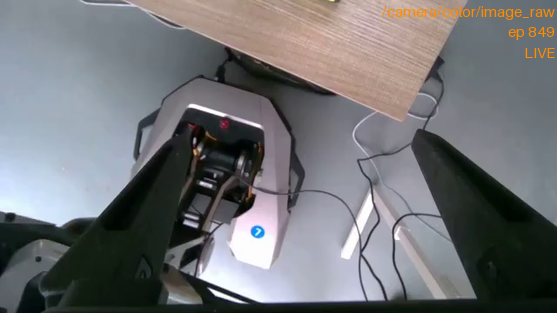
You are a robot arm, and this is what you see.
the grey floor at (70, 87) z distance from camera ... 115 centimeters
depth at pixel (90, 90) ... 115 centimeters
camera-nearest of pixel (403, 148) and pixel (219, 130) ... pixel (219, 130)
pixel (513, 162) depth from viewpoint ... 106 centimeters
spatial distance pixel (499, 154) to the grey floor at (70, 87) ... 169 centimeters
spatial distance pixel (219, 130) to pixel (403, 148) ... 72 centimeters
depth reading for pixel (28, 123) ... 120 centimeters
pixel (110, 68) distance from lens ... 112 centimeters
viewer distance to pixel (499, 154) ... 105 centimeters
